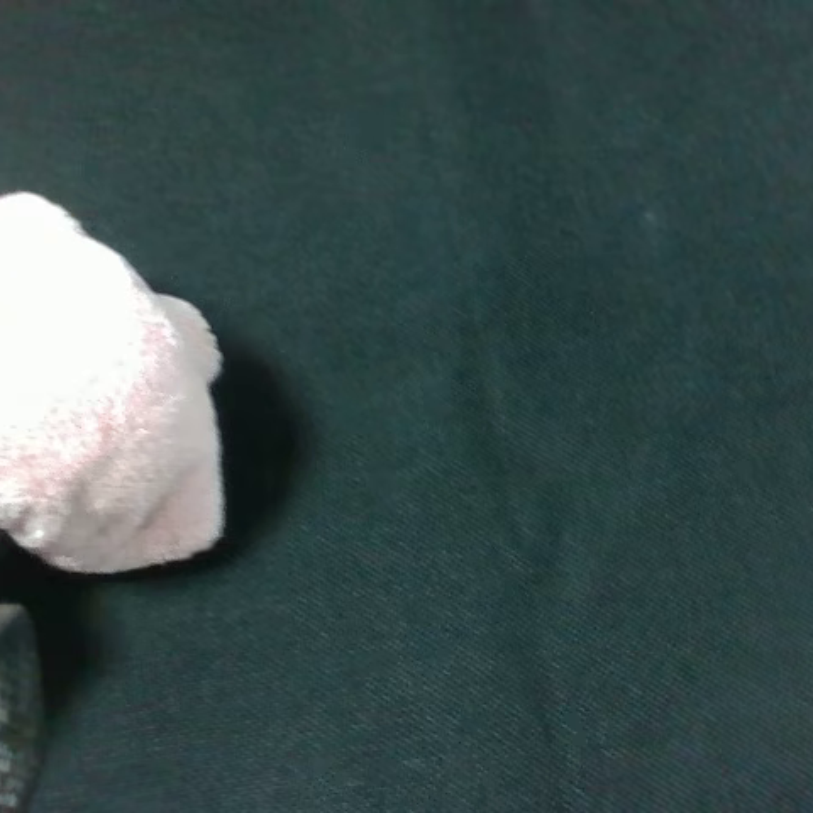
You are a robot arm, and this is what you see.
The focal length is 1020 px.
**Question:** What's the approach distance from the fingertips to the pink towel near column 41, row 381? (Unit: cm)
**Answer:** 16.7

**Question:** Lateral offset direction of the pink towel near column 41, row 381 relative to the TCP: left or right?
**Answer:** left

